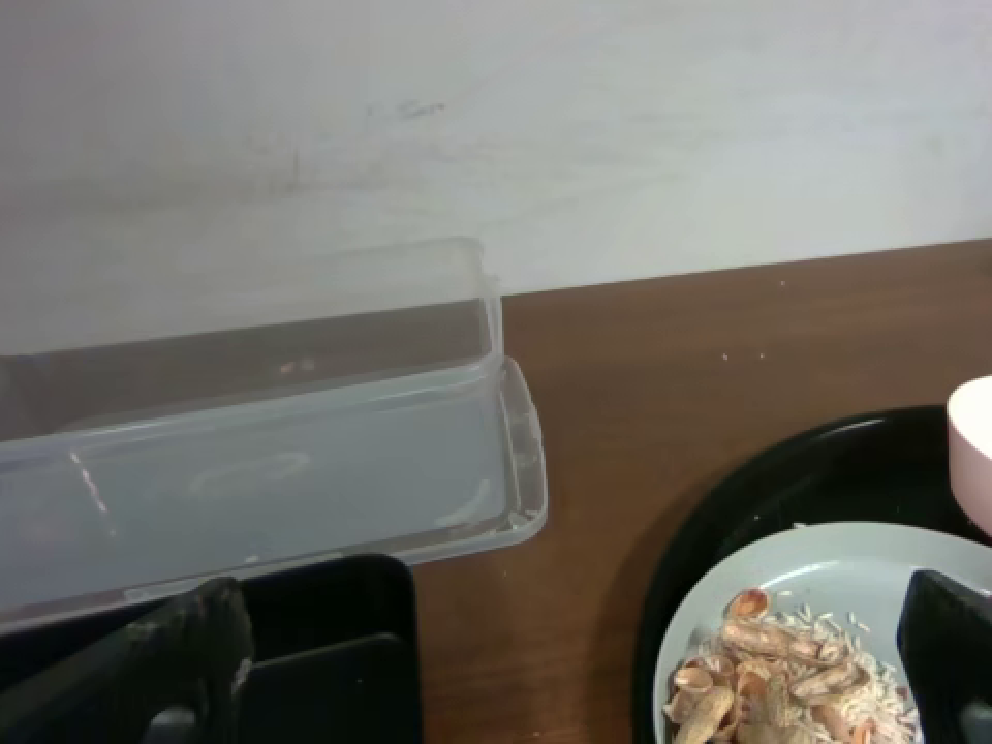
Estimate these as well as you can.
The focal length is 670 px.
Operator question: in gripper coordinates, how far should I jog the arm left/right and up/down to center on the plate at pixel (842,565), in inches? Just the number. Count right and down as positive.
(5, 5)
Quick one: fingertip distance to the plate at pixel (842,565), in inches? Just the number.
10
